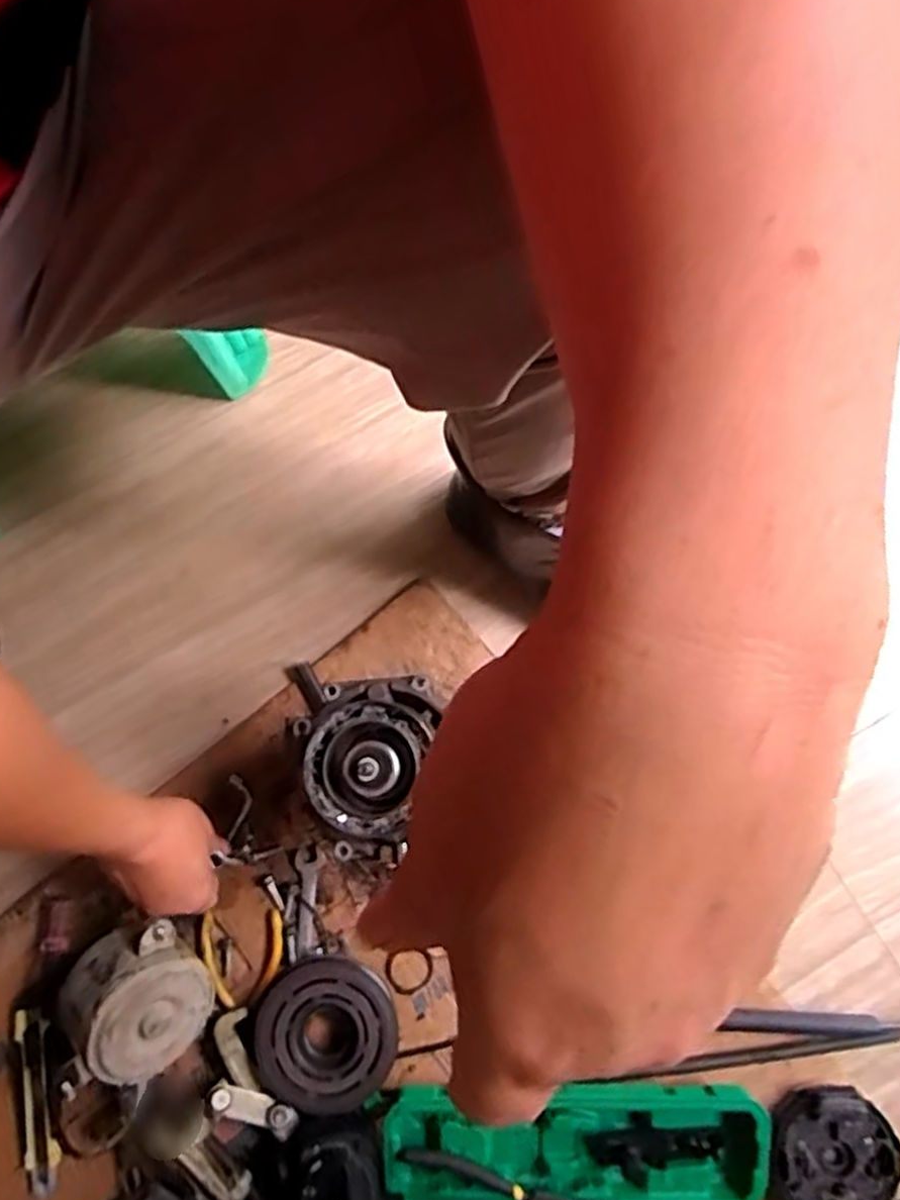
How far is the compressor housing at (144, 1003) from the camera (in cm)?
58.3
